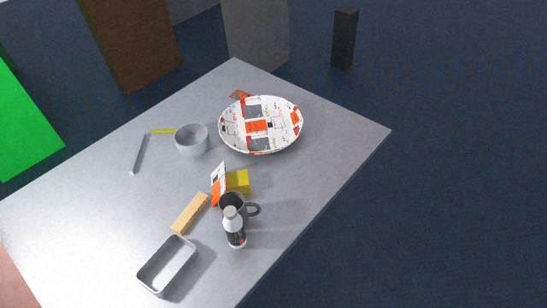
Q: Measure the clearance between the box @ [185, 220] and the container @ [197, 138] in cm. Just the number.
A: 14.9
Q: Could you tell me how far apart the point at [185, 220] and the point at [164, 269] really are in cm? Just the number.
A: 13.1
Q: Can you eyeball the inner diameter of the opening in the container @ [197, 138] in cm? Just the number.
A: 10.0
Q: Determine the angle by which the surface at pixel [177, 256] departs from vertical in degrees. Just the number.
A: 90
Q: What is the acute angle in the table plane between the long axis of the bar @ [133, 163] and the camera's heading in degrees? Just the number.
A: 2
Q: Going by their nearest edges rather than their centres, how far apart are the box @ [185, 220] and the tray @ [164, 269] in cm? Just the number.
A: 1.2
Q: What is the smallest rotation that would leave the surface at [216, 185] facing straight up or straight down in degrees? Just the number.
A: 49
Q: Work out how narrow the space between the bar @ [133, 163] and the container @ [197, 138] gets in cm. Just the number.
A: 11.4
